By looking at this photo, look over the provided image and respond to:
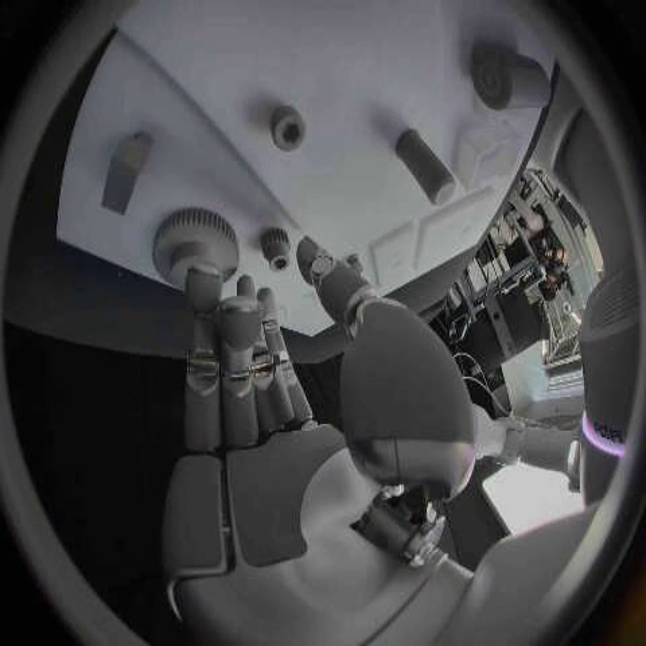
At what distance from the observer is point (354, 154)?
0.08m

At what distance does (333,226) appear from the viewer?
13.2 cm

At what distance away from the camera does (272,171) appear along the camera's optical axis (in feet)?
0.26

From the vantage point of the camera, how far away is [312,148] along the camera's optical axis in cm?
7.4

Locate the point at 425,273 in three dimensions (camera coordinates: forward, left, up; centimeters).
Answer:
(31.7, -21.3, 7.6)

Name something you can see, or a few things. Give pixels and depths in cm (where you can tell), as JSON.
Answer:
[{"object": "large toothed gear", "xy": [195, 241], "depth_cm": 9.1}, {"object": "task board", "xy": [202, 109]}, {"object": "smaller gear", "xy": [275, 244], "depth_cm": 12.0}]

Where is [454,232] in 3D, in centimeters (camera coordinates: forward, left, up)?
(19.7, -18.7, 9.9)

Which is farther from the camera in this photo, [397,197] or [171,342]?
[171,342]

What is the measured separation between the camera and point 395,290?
12.98 inches

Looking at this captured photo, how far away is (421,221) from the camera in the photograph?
0.544 ft

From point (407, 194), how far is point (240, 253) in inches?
5.49

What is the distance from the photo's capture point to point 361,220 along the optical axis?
0.14 meters

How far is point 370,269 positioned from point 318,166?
0.518 feet

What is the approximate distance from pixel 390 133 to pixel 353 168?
2.7 centimetres

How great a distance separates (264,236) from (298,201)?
0.04m

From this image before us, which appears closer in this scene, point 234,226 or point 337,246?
point 234,226

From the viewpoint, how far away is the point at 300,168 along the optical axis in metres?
0.08

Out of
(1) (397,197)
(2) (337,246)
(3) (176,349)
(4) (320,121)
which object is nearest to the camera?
(4) (320,121)
